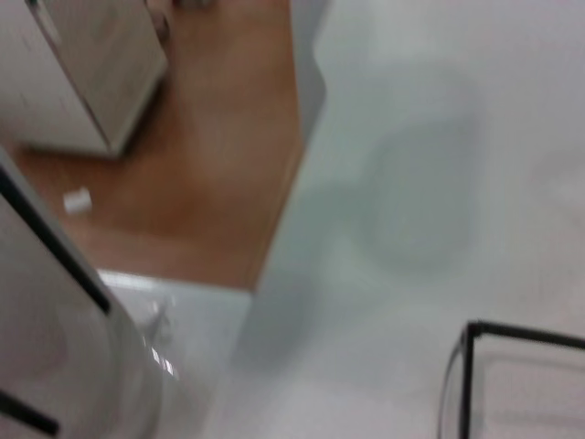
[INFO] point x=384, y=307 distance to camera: 11.7 in
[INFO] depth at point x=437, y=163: 13.9 in
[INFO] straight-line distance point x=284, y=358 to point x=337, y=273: 2.2 in
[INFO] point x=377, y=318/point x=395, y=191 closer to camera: Point x=377, y=318
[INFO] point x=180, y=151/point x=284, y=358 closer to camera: Point x=284, y=358
